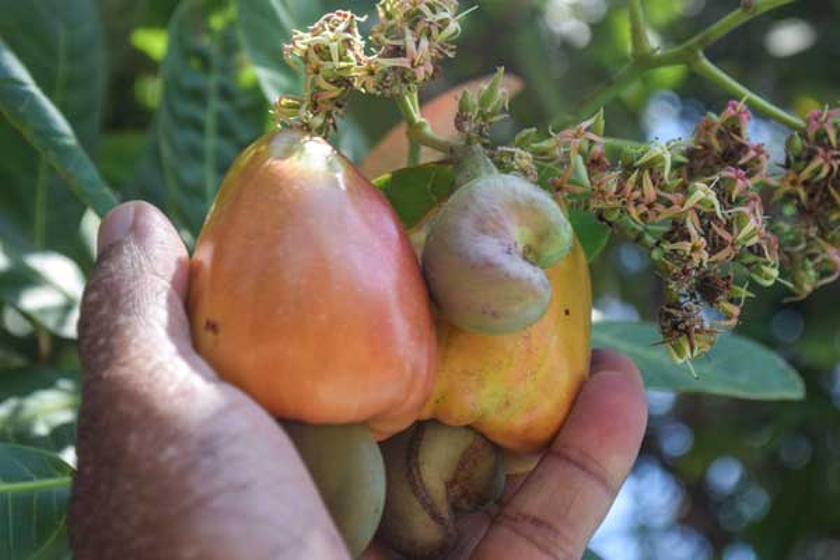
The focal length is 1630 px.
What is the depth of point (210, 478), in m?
0.326
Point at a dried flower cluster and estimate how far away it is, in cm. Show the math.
Location: (681, 214)
Edge pixels: (594, 119), (745, 296)
Apparent size = sqrt((745 - 594)^2 + (296 - 119)^2) = 233 px
True size: about 5.5 cm
Distance from the camera = focal length * true size / apparent size = 1630 * 5.5 / 233 = 38.5 cm
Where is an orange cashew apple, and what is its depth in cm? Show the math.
Location: (311, 290)
Edge pixels: (247, 150), (378, 436)
Apparent size = sqrt((378 - 247)^2 + (436 - 150)^2) = 315 px
True size: about 6.8 cm
Distance from the camera = focal length * true size / apparent size = 1630 * 6.8 / 315 = 35.2 cm
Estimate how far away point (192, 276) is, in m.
0.372
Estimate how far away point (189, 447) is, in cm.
32.9
